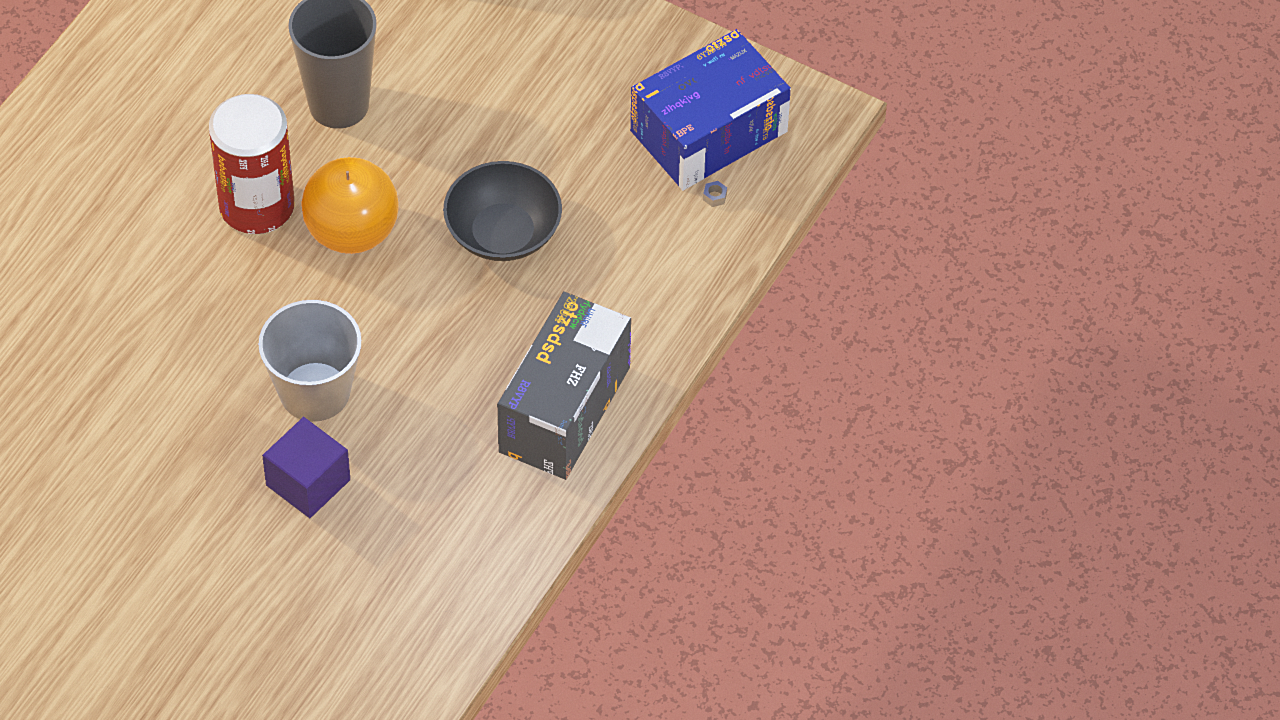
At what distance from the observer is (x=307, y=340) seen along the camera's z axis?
325.4 centimetres

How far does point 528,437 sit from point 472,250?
0.665ft

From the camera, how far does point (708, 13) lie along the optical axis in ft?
15.356

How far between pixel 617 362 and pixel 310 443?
0.267 meters

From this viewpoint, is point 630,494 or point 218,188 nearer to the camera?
point 218,188

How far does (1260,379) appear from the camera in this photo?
439.8 centimetres

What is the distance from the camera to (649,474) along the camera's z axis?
14.157ft

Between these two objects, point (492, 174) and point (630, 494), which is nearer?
point (492, 174)

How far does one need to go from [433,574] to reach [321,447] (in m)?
0.139

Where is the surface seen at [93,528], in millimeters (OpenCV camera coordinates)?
(-451, 139, 3186)

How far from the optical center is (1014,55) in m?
4.652

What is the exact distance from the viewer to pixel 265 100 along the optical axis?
10.765ft

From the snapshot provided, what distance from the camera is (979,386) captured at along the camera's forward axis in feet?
14.393

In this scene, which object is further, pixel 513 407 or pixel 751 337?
pixel 751 337

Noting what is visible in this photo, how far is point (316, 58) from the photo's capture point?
3.320 m

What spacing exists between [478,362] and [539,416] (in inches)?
5.49

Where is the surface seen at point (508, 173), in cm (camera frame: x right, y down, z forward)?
(-11.5, -16.3, 336.5)
